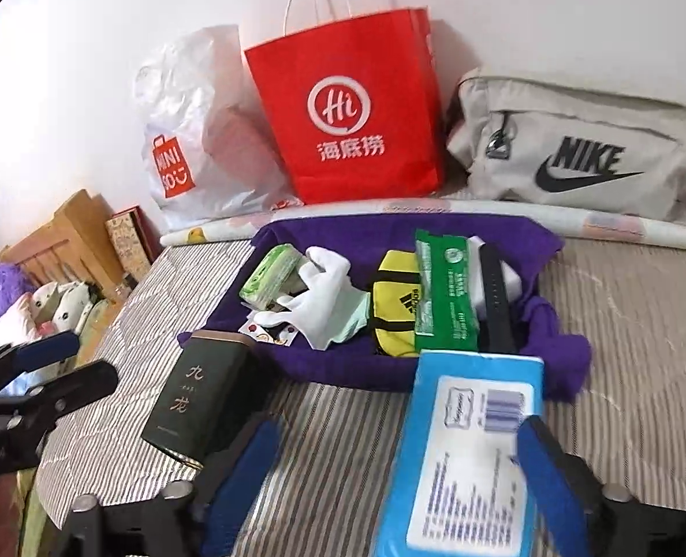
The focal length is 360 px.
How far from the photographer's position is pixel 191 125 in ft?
1.483

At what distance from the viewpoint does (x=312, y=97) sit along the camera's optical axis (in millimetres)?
434

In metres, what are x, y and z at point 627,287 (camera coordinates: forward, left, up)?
(0.295, -0.304, 0.001)

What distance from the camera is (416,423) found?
206 millimetres

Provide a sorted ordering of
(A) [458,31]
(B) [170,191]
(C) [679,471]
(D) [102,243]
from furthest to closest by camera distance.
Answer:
(D) [102,243] → (B) [170,191] → (A) [458,31] → (C) [679,471]

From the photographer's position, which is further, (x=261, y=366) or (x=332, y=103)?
(x=332, y=103)

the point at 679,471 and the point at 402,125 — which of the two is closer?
the point at 679,471

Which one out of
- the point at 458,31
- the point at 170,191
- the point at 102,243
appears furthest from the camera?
the point at 102,243

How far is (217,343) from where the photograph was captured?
0.305 metres

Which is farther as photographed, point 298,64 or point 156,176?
point 156,176

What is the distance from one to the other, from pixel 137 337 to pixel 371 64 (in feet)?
1.585

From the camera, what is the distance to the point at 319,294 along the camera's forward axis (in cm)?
35.0

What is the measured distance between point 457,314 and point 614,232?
0.243 meters

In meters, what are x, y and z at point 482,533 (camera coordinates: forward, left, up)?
(0.142, -0.071, -0.135)

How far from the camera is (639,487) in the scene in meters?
0.159

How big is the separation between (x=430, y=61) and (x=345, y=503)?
0.498 m

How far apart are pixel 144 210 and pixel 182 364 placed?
2.391 feet

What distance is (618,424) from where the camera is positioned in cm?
20.3

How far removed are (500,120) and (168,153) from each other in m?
0.470

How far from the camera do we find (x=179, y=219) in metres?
0.587

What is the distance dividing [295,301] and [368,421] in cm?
14.0

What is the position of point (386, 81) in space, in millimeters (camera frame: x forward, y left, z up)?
(391, -44, 247)

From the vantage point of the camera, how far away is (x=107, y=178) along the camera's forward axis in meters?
0.804
